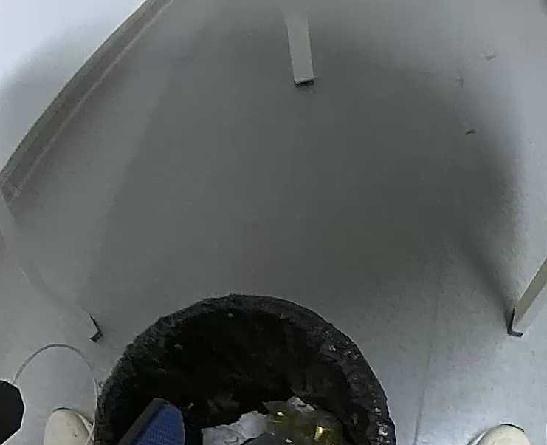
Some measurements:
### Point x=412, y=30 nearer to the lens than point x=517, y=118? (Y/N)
N

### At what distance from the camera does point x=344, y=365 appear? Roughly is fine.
13 inches

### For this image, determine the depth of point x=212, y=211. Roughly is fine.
31 inches

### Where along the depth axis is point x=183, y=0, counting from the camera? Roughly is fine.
53 inches

